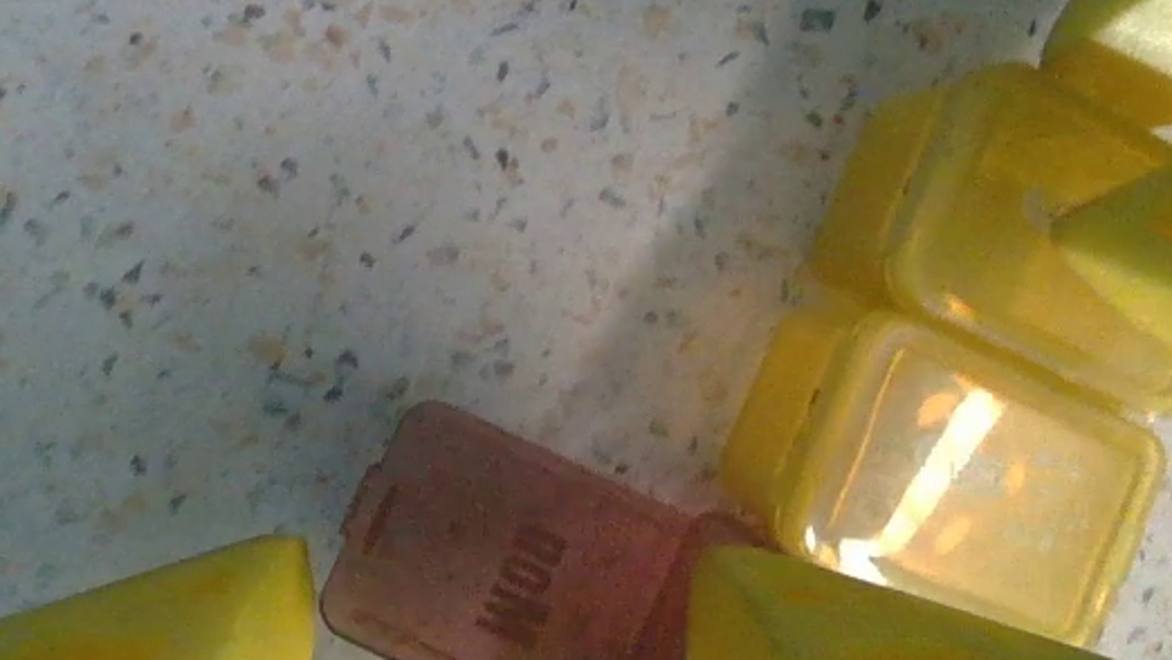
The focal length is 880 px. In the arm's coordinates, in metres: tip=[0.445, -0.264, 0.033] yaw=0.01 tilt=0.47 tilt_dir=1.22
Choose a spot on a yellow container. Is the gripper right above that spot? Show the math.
Yellow container: pixel (905, 459)
Spot straight below the gripper: (498, 580)
Gap right in the image ≈ 0.043 m
Gap up in the image ≈ 0.014 m
Image right, in the arm's axes = (cos(yaw), sin(yaw)) = (cos(0.01), sin(0.01)) = (1.000, 0.010)
Image up, in the arm's axes = (-sin(yaw), cos(yaw)) = (-0.010, 1.000)
Move = gap right × image right + gap up × image up = 0.043 × (1.000, 0.010) + 0.014 × (-0.010, 1.000) = (0.043, 0.014) m
New position = tip + move = (0.445, -0.264) + (0.043, 0.014) = (0.488, -0.250) m
Distance to move = √(0.043² + 0.014²) = 0.045 m
Lined up (within 0.02 m)? 0.045 ≥ 0.02, so no
